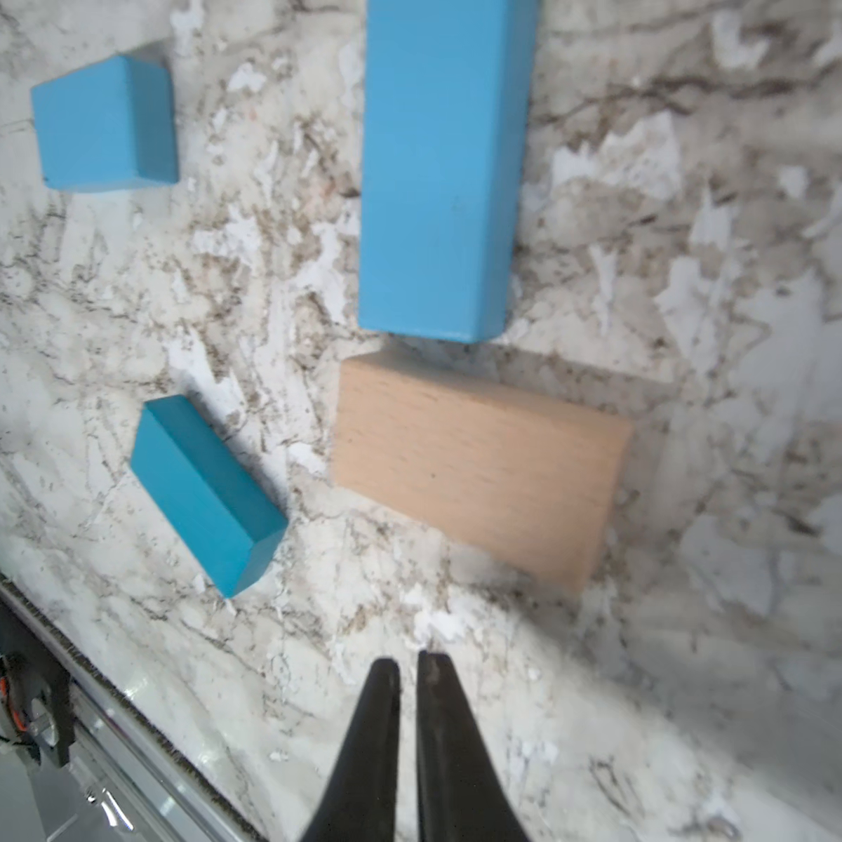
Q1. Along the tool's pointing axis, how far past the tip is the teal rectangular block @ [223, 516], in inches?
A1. 2.1 inches

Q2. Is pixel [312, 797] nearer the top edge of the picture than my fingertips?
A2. No

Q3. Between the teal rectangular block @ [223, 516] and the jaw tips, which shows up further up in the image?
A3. The teal rectangular block @ [223, 516]

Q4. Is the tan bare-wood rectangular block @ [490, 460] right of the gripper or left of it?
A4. Right

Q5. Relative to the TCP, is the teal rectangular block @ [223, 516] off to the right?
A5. No

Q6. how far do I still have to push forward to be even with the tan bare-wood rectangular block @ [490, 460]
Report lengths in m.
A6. 0.015 meters

